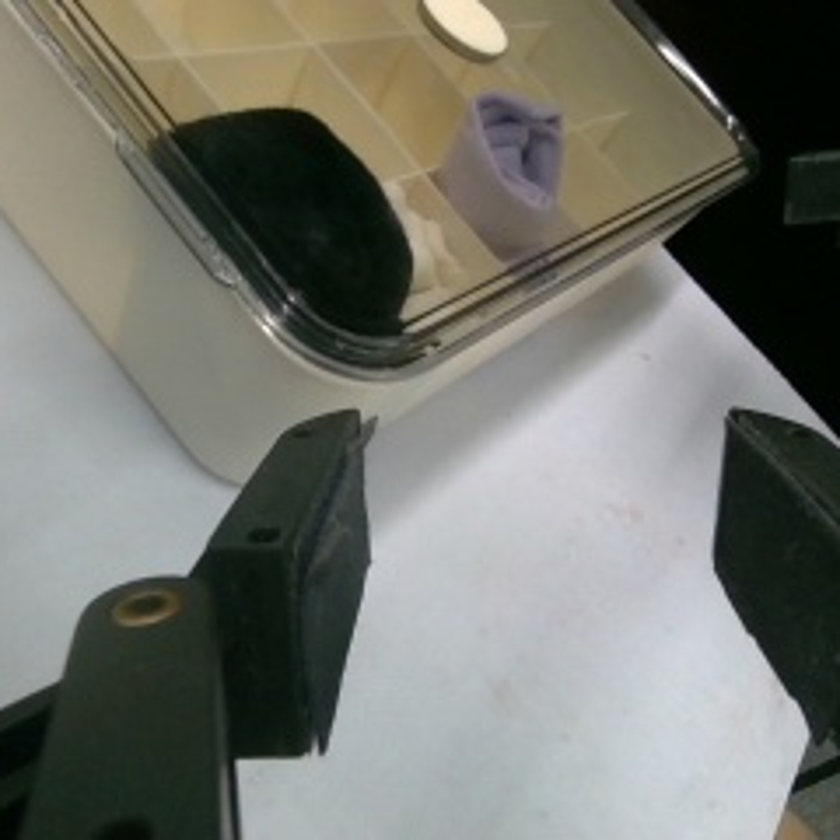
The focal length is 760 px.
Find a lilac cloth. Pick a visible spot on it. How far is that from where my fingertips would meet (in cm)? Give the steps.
Where the fingertips would meet: at (535, 470), depth ~ 11.4 cm
Lilac cloth: at (498, 180), depth ~ 24.9 cm
Ahead = object depth - fingertip depth = 24.9 - 11.4 = 13.5 cm
Right of the fingertips ~ -0.1 cm
Down from the fingertips ~ -8.6 cm
Straight-line distance = sqrt(ahead**2 + right**2 + down**2) = sqrt(13.5**2 + (-0.1)**2 + (-8.6)**2) = 16.0 cm
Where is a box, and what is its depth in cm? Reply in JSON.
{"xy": [162, 127], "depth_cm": 17.2}
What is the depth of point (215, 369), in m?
0.189
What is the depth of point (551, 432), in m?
0.311
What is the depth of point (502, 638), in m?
0.248
